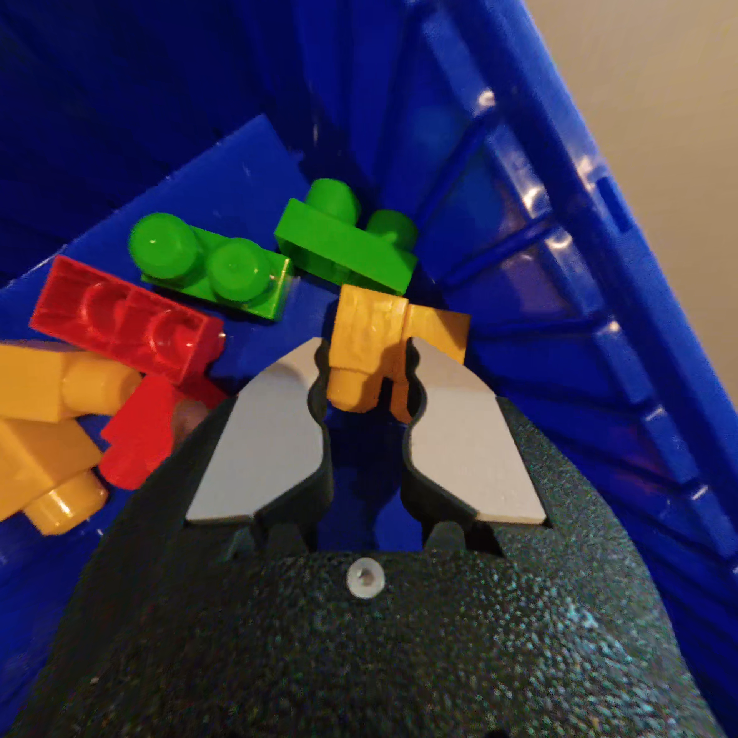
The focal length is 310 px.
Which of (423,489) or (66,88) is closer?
(423,489)

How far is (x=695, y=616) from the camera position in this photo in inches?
5.66

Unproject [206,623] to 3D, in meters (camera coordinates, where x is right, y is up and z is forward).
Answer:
(-0.023, -0.036, 0.044)

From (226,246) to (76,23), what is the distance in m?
0.070

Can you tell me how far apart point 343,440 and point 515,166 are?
0.481 feet

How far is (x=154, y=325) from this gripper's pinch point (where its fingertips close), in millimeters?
100

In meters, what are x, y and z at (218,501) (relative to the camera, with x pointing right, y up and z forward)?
(-0.031, -0.027, 0.064)

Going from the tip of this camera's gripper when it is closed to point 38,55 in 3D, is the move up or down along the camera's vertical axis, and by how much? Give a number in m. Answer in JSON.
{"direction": "up", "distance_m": 0.084}

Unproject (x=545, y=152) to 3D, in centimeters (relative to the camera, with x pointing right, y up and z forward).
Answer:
(4.6, 5.6, 8.1)

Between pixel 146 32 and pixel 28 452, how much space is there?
0.566 ft

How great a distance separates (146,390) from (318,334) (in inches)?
3.31

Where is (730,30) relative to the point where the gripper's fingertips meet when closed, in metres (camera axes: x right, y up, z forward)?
(0.208, 0.183, 0.035)

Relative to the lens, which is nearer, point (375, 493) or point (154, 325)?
point (154, 325)

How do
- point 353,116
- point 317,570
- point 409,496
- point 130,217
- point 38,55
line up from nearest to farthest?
point 317,570 → point 409,496 → point 38,55 → point 353,116 → point 130,217

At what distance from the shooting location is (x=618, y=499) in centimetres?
14.1

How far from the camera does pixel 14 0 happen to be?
0.272 ft

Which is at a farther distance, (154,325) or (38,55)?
(154,325)

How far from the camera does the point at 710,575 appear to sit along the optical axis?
0.116m

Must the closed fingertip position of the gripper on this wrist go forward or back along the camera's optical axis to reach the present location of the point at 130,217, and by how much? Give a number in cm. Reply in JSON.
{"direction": "forward", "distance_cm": 1.9}

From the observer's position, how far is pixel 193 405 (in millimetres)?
135

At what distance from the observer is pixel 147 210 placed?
162 millimetres

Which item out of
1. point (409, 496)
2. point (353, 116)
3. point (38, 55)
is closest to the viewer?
point (409, 496)

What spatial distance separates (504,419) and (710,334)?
0.700 ft

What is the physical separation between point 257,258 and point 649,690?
15.1 centimetres

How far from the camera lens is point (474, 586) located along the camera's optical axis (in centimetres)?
4.8

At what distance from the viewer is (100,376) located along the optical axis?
141mm

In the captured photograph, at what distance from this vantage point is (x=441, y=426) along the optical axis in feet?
0.269
